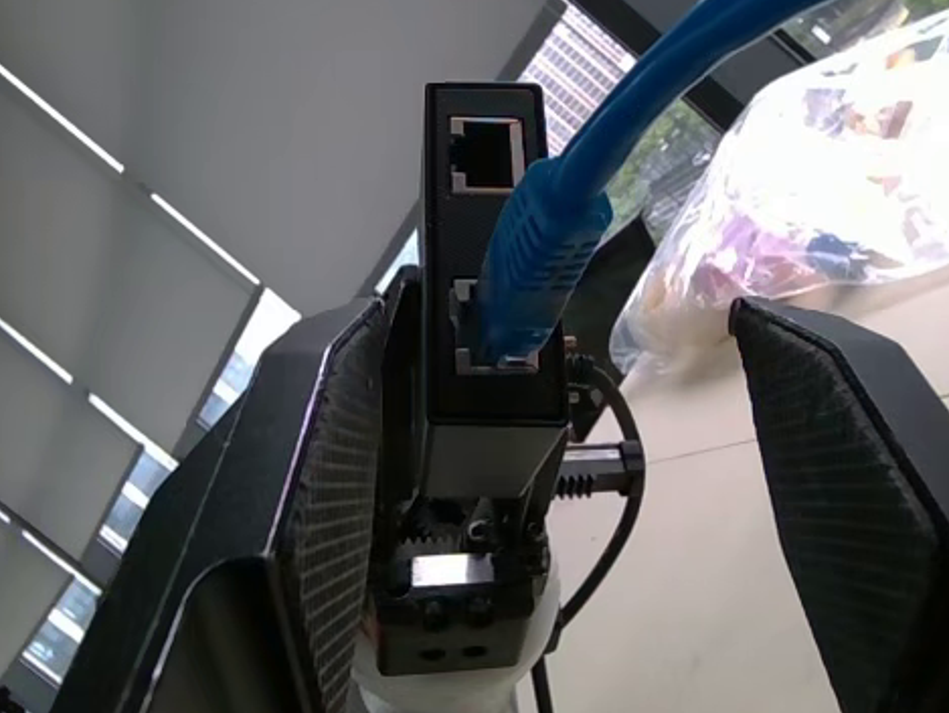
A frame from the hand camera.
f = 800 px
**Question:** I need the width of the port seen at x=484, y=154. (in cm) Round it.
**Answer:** 1 centimetre

